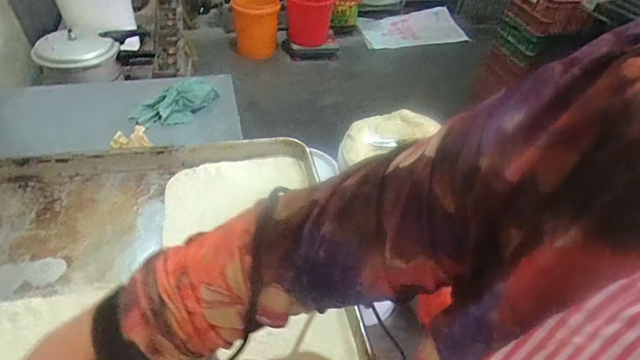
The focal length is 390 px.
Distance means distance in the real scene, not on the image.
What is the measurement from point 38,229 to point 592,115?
559 mm

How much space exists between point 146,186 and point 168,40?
1841 mm

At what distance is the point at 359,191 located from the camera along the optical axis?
0.257 metres

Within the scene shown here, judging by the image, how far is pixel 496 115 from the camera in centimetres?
21.2

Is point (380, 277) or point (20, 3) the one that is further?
point (20, 3)

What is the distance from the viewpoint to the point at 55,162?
53.1 cm

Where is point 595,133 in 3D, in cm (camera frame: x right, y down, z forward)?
(11.9, -2.0, 16.9)

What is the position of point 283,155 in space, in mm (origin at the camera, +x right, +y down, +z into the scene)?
(-55, -37, 598)

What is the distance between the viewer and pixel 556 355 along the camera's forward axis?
0.169 m

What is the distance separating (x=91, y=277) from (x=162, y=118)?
471 millimetres

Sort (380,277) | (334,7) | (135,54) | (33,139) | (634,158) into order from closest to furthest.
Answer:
(634,158) → (380,277) → (33,139) → (135,54) → (334,7)

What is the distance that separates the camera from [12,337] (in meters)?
0.380

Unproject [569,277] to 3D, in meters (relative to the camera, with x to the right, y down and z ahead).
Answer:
(0.107, 0.041, 0.168)

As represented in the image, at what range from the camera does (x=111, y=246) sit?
0.468m

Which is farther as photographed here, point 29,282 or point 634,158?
point 29,282

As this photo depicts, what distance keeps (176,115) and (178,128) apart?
0.125 ft

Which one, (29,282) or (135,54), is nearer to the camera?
(29,282)

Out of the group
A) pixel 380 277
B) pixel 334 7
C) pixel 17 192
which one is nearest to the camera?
pixel 380 277

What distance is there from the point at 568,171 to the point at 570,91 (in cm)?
3.8

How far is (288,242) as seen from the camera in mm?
268

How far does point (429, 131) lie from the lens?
1.026 metres

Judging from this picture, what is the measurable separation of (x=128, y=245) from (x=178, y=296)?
242 mm

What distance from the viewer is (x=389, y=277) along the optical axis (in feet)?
0.819
